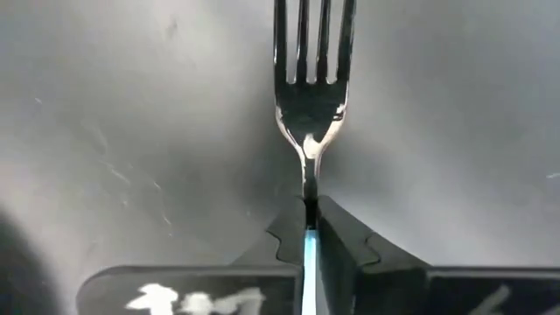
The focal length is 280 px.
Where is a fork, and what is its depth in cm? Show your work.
Pixel: (310, 101)
Opposite edges: (276, 103), (346, 103)
Apparent size = 346 − 276 = 70 px
True size ≈ 2.6 cm
Distance = focal length × true size / apparent size = 280 × 2.6 / 70 = 10.4 cm
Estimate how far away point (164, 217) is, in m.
0.139
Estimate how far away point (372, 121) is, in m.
0.138
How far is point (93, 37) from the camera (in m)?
0.125
